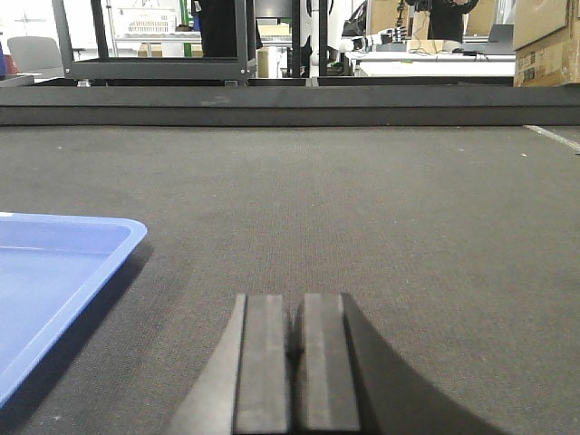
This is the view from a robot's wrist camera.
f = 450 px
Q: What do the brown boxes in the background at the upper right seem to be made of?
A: Cardboard
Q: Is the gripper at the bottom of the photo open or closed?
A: Closed, or very nearly
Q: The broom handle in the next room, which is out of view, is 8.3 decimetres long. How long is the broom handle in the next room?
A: The broom handle is 8.3 decimetres long.
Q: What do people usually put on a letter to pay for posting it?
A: A postage stamp
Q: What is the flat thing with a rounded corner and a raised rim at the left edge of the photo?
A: It looks like a blue tray, only partly in view.
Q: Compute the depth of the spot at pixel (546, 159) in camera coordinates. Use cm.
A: It's 70.8 centimeters away.
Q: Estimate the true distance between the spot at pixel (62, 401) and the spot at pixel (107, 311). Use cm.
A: They're about 8.6 centimeters apart.
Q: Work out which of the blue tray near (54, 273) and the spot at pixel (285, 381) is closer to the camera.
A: Closer: the spot at pixel (285, 381)
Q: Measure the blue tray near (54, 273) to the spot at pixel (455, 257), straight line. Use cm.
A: About 37.2 centimeters.
